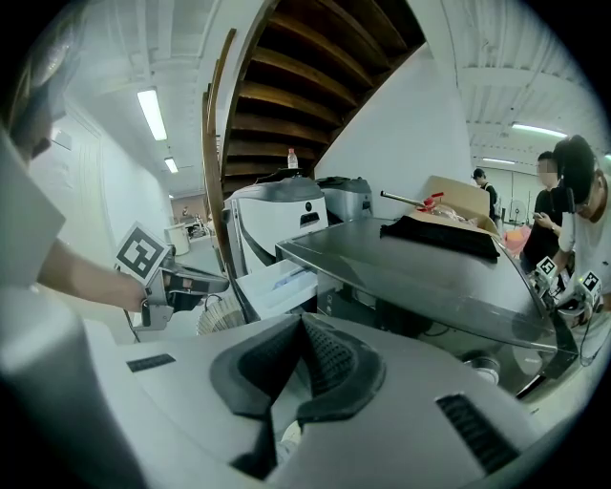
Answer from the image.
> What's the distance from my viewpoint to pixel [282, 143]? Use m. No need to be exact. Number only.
1.43
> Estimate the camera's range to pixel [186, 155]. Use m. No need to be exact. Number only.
2.63
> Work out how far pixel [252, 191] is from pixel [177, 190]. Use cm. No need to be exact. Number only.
707
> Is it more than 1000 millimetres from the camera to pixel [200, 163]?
yes
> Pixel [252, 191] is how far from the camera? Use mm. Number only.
696
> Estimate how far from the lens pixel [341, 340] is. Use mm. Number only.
70
